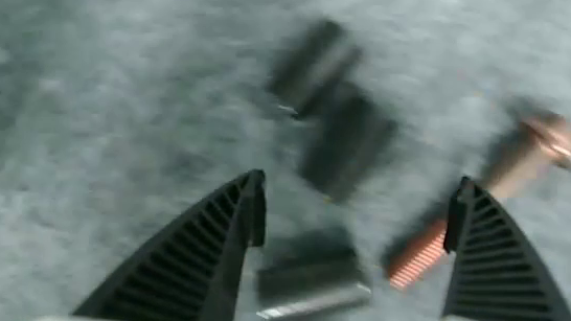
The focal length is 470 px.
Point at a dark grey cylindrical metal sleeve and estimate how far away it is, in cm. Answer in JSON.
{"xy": [297, 293], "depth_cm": 14.4}
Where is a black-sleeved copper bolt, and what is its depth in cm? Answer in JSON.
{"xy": [548, 141], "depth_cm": 14.2}
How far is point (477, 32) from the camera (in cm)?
16.6
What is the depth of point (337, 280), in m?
0.143
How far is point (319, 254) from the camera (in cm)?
15.8
